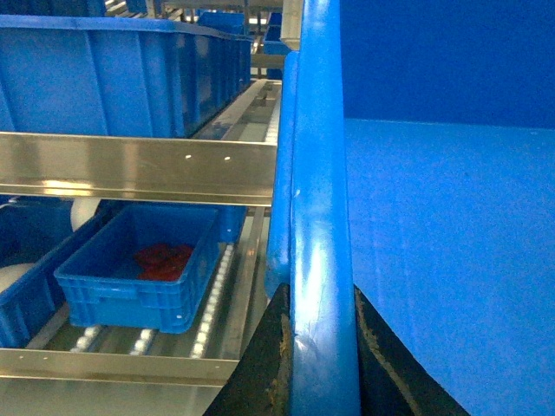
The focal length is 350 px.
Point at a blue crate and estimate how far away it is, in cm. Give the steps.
Location: (105, 292)
Edge pixels: (68, 260), (211, 272)
Size in pixels = sqrt((211 - 68)**2 + (272 - 260)**2) = 144 px
True size ~ 38.1 cm
Depth = focal length * true size / size in pixels = 350 * 38.1 / 144 = 92.6 cm
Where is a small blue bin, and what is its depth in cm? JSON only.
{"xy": [22, 305], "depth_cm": 80.4}
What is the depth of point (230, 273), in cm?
112.5
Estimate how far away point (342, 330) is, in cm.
8.1
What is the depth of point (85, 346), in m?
0.808
